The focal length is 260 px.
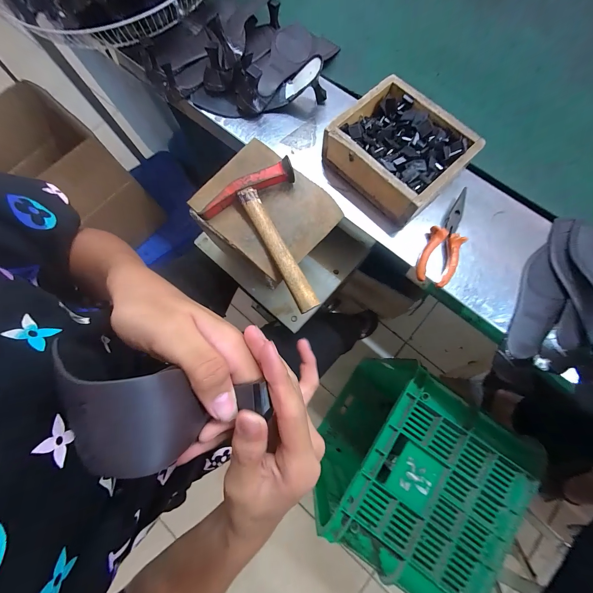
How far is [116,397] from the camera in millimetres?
123

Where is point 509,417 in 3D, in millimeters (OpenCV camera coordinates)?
(634, 360, 773)

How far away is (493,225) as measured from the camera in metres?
0.407

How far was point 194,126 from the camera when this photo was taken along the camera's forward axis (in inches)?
38.79

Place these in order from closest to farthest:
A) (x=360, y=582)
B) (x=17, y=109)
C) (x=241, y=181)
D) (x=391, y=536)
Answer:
(x=241, y=181), (x=391, y=536), (x=17, y=109), (x=360, y=582)

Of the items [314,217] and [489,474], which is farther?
[489,474]

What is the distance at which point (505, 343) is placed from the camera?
0.369m

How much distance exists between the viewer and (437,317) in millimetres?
1212

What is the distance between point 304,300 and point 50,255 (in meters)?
0.278

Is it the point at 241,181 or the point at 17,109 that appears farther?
the point at 17,109

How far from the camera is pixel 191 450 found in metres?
0.159

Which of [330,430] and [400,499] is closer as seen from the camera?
[400,499]

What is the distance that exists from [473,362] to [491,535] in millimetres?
735

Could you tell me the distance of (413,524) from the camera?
1.673 ft

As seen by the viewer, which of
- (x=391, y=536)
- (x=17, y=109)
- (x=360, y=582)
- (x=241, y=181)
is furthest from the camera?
(x=360, y=582)

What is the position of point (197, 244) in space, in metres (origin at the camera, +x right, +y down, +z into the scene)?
(-0.205, -0.107, 0.537)

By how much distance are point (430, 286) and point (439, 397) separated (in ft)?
0.965

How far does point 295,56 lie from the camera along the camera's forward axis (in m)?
0.469

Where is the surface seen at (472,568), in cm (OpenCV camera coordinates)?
(33.2, 51.4, 49.2)

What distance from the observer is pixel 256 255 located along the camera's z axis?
37.0 cm

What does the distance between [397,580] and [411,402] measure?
1.048 feet

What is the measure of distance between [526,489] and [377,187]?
659 mm

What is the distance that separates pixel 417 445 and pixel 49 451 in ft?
1.961
